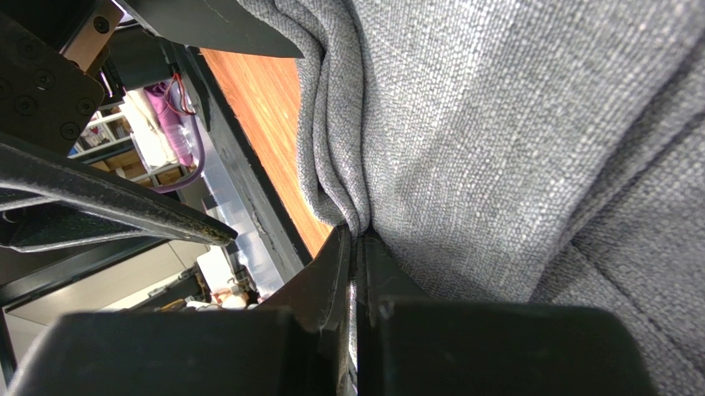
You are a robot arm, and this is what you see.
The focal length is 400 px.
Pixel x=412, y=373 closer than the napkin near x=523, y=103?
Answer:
yes
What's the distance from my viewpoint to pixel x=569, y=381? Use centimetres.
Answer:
roughly 3.0 centimetres
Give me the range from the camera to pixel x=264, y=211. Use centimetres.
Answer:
roughly 37.7 centimetres
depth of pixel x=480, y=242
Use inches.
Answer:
roughly 3.6 inches
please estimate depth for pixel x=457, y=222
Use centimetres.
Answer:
roughly 9.7 centimetres
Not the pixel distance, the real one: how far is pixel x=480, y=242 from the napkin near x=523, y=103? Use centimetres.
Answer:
roughly 3.6 centimetres
